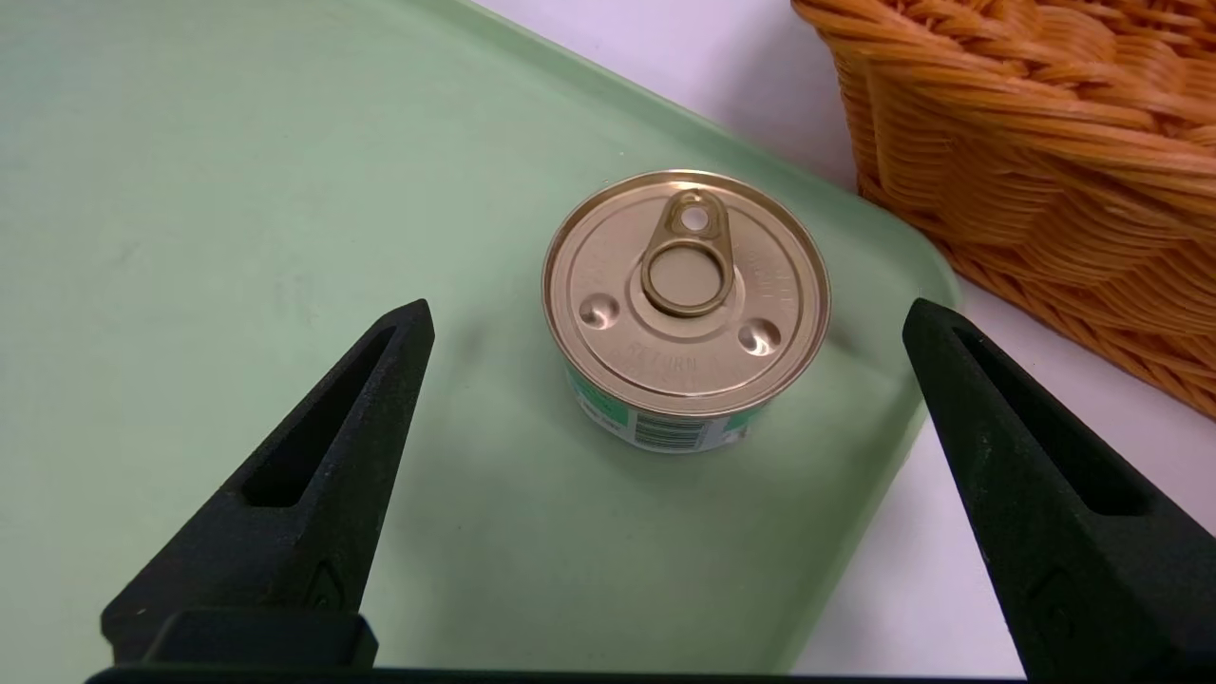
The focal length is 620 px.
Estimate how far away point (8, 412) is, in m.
0.17
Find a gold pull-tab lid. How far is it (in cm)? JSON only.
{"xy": [694, 226], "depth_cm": 14.6}
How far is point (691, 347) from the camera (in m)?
0.14
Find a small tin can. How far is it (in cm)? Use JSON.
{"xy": [686, 274], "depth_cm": 14.2}
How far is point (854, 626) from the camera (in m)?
0.15
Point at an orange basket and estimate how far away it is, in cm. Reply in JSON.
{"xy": [1032, 105], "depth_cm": 10.4}
